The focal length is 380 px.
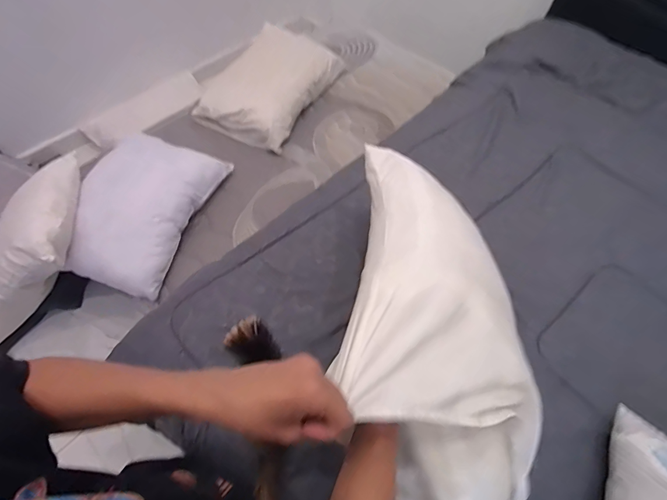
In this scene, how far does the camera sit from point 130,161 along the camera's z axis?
4.242ft

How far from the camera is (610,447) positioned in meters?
0.745

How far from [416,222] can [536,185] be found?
697mm

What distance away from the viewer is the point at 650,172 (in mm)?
1236

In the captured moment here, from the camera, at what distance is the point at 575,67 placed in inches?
55.98

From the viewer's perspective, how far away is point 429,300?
0.468 m

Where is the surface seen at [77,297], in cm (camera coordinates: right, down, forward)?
(-95.1, 17.6, 135.7)

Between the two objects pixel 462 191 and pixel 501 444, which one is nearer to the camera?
pixel 501 444

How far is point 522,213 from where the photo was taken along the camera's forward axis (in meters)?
1.062

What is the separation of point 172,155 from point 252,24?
1.052 metres

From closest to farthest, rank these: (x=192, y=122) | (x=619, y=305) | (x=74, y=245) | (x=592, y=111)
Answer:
(x=619, y=305), (x=74, y=245), (x=592, y=111), (x=192, y=122)

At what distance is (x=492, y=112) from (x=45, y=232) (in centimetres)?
134.6

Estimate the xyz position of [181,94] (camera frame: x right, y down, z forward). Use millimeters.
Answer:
(-815, -830, 1996)

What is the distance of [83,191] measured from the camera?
46.38 inches

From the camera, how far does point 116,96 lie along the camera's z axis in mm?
1761

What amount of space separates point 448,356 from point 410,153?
2.576 feet

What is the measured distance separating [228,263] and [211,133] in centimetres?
80.1

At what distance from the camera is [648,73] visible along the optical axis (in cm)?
138.3

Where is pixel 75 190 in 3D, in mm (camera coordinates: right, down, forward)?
(-796, -183, 1128)

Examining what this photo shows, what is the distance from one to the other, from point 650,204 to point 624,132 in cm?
29.0

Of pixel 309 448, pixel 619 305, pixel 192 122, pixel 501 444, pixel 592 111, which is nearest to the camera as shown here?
pixel 501 444

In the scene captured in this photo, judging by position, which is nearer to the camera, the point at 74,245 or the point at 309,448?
the point at 309,448

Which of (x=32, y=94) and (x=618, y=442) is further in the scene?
(x=32, y=94)
